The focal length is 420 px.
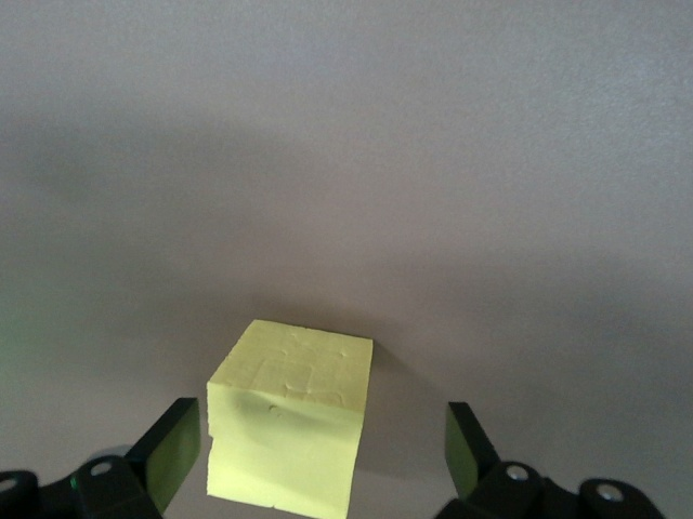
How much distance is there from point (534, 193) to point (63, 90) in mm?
216

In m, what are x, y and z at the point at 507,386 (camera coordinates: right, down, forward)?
(0.081, 0.063, 0.214)

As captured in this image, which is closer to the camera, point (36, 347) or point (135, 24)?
point (135, 24)

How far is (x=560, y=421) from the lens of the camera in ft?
0.71

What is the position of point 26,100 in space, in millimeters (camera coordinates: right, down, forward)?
(-148, -75, 191)

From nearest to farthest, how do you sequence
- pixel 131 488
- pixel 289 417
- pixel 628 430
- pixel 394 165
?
1. pixel 131 488
2. pixel 289 417
3. pixel 394 165
4. pixel 628 430

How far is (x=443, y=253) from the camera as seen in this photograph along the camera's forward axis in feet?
0.64

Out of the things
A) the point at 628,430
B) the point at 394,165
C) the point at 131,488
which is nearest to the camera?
the point at 131,488

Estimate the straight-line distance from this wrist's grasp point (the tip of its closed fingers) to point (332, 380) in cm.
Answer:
1.9

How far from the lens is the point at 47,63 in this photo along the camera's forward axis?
185mm

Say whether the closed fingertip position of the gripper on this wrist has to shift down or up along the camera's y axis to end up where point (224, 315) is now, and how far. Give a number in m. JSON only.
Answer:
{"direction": "up", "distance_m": 0.036}

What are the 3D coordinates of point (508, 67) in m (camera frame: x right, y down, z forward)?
(0.064, -0.080, 0.168)

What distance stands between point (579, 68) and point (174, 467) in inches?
8.15

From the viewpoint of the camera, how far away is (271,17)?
17.1 centimetres

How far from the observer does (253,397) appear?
164 millimetres

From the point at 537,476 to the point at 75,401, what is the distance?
25.3 centimetres

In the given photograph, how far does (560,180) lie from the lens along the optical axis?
0.592ft

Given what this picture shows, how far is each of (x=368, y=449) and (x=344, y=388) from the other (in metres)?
0.08

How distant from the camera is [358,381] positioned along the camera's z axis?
18.0 centimetres

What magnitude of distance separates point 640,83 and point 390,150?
10.2cm

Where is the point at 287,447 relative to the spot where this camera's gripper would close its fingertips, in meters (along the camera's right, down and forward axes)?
(-0.015, 0.012, 0.005)

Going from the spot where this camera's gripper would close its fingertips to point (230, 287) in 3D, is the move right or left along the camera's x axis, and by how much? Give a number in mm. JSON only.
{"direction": "left", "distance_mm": 50}

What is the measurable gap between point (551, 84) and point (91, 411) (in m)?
0.29

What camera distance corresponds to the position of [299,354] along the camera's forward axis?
0.632 feet

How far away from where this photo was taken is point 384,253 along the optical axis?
19.8 centimetres

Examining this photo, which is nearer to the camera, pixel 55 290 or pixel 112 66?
pixel 112 66
